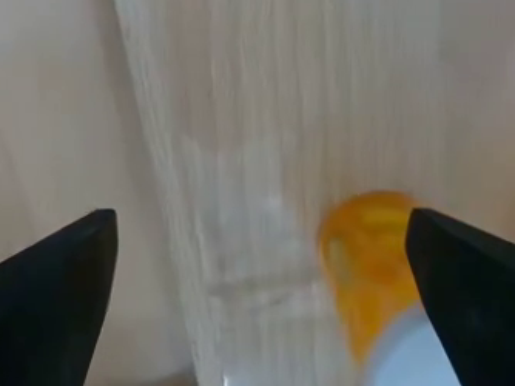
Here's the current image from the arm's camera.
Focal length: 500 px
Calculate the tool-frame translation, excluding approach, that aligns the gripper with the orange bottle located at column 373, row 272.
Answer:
right: 3.5 cm, down: 2.6 cm
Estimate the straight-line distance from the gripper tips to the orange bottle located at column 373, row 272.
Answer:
5.0 cm
